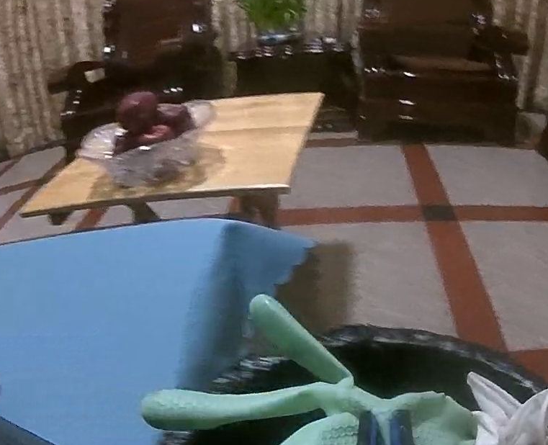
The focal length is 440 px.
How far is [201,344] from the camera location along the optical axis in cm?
43.0

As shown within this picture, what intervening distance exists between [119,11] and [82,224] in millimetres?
1546

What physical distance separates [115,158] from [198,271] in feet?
1.02

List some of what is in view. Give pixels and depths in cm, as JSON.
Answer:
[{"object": "pale-green plastic glove", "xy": [267, 403], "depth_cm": 13.1}]

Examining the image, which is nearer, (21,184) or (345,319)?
(345,319)

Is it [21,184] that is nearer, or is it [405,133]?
[405,133]

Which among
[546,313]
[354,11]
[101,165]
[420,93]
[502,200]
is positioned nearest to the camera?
[101,165]

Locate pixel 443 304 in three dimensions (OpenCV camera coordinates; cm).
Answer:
(45.0, 21.4, 110.4)

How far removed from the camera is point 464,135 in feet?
6.87

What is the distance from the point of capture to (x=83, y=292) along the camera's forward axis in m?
0.52

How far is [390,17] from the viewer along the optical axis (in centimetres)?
235.3

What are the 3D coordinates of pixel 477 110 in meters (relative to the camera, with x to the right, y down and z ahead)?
(0.965, -0.594, 1.991)

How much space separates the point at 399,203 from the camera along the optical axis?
1.59 m

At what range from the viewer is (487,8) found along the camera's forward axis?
227.1cm

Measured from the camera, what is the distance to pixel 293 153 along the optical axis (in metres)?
0.80

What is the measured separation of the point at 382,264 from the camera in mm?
1287

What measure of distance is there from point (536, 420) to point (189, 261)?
1.514 ft

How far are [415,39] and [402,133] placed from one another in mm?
588
